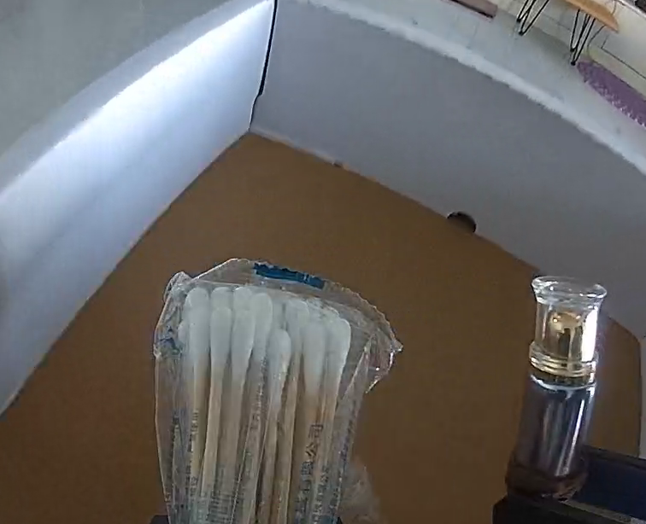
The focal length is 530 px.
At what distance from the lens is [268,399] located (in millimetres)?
98

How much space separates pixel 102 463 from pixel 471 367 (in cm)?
16.9

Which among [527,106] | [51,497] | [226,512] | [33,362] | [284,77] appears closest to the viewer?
[226,512]

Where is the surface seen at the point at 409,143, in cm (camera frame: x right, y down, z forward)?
(5.0, -6.9, 29.6)

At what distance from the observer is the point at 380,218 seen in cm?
29.1

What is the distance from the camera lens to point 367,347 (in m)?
0.105

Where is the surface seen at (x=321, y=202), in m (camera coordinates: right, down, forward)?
(0.000, -0.032, 0.287)

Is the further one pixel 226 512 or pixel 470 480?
pixel 470 480

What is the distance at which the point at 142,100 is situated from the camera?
0.668ft

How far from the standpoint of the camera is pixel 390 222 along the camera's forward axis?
0.290 meters

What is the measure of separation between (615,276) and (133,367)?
0.273 m

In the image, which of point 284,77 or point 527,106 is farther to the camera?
point 284,77

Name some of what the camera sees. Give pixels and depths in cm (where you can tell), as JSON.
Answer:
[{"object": "box floor", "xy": [339, 249], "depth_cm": 26.7}, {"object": "tube", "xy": [562, 386]}]

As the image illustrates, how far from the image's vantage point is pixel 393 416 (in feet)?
0.703

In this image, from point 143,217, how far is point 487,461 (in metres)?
0.193

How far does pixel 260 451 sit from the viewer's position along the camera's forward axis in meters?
0.095

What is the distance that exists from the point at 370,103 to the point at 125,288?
166mm

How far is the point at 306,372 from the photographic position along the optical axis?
0.328 ft
